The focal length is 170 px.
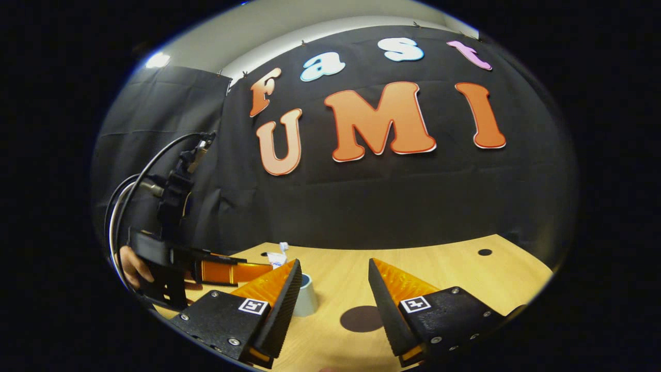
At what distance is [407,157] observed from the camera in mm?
487

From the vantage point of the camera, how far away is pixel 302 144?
2.171 feet

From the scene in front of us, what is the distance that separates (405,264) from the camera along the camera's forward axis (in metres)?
0.438

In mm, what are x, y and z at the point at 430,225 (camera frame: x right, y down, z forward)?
(342, 138, 492)

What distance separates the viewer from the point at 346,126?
55.9cm

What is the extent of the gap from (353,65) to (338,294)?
0.904m

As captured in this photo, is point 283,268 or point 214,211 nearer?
point 283,268

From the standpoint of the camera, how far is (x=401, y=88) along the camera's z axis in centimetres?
43.6

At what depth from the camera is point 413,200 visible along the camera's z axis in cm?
50.6

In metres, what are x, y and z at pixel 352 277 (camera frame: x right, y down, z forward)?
(0.058, 0.290, 0.422)

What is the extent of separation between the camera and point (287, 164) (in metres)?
0.709

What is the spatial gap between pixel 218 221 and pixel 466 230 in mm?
1202

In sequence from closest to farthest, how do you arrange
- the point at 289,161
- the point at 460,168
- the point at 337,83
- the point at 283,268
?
the point at 283,268
the point at 460,168
the point at 337,83
the point at 289,161

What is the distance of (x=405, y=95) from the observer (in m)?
0.438

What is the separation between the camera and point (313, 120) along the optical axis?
2.034ft

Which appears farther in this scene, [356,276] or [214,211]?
[214,211]

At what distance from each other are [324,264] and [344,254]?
0.105 metres

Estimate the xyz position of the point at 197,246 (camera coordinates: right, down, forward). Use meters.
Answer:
(-0.837, 0.390, 0.707)

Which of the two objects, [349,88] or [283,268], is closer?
[283,268]

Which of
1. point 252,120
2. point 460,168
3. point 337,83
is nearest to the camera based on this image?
point 460,168

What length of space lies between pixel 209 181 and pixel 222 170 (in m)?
0.118

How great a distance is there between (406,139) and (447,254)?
0.454m

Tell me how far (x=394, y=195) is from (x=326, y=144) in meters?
0.327
